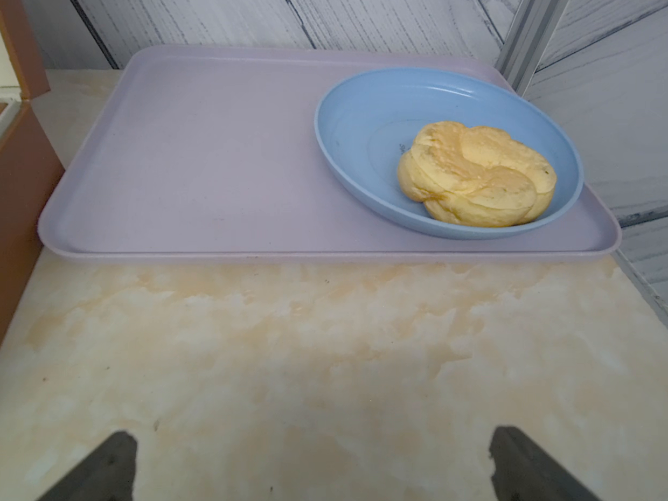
From the camera's view, does the golden flower-shaped pastry add to the count of things on the gripper's left side?
A: yes B: no
B

Which edge of the golden flower-shaped pastry, right or left as the camera sees it, should a person grab to hold it at the end nearest the gripper?
A: right B: left
B

With the camera turning leftward, would whatever is at the centre of the current view leave the shot earlier or later than the lilac tray at <200, 177>?
A: later B: earlier
B

